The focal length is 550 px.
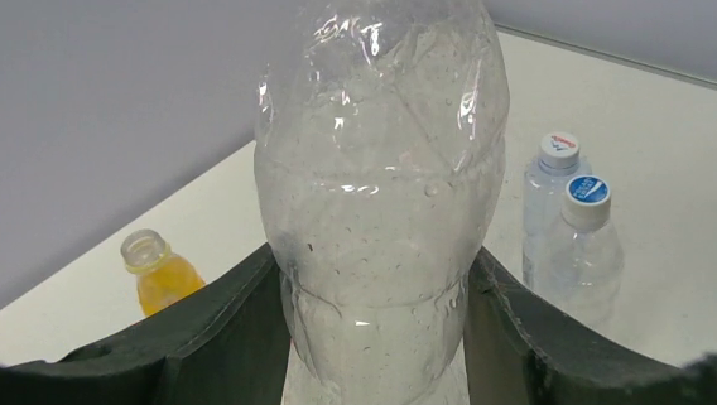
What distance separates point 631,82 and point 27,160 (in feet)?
2.589

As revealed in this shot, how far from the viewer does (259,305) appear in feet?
0.356

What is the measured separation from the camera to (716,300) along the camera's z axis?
50.0 cm

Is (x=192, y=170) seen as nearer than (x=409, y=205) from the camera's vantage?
No

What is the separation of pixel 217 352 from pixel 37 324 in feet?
2.211

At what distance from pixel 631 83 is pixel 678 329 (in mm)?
409

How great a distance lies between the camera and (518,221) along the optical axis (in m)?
0.618

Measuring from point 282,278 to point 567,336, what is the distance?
0.216ft

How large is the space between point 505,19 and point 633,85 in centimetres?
32.9

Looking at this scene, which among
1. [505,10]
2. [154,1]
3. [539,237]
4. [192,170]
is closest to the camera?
[539,237]

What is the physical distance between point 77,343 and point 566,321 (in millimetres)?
644

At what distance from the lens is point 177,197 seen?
768 millimetres

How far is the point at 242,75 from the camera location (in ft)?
2.582

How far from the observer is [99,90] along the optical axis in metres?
0.660

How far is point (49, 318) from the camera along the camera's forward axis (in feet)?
2.146

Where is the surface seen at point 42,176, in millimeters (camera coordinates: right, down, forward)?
(-367, -31, 659)

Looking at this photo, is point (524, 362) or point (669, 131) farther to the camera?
point (669, 131)

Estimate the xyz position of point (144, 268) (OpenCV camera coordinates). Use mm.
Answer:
(-147, 45, 389)

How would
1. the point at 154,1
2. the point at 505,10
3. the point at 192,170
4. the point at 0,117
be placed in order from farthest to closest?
the point at 505,10, the point at 192,170, the point at 154,1, the point at 0,117

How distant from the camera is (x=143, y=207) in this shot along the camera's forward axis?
0.767 meters

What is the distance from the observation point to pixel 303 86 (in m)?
0.099

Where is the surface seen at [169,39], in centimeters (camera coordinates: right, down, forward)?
(-23.4, -20.3, 69.2)

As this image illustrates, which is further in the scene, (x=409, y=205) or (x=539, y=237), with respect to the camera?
(x=539, y=237)
